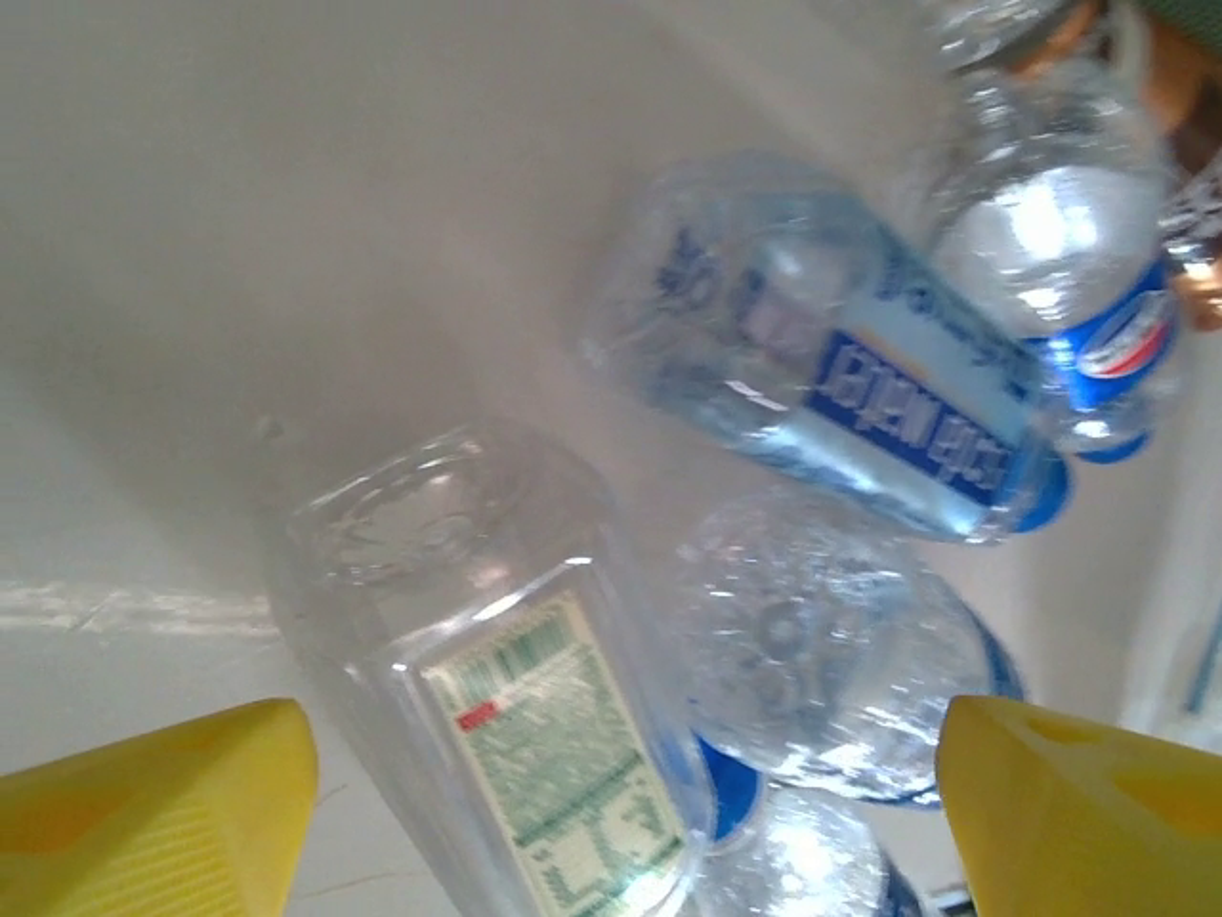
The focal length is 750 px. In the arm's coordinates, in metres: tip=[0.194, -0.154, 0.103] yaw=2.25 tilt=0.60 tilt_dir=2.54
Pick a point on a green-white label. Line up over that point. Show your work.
Green-white label: at (506, 698)
Where the gripper would land: (518, 635)
Error right in the image ≈ -0.003 m
Error up in the image ≈ -0.010 m
Image right, in the arm's axes = (cos(yaw), sin(yaw)) = (cos(2.25), sin(2.25)) = (-0.628, 0.778)
Image up, in the arm's axes = (-sin(yaw), cos(yaw)) = (-0.778, -0.628)
Move = error right · image right + error up · image up = -0.003 · (-0.628, 0.778) + (-0.010) · (-0.778, -0.628) = (0.010, 0.004) m
Target = tip + move = (0.194, -0.154) + (0.010, 0.004) = (0.204, -0.150) m
Distance to move = √(0.010² + 0.004²) = 0.011 m
Lined up before moving (within 0.02 m)? 0.011 < 0.02, so yes
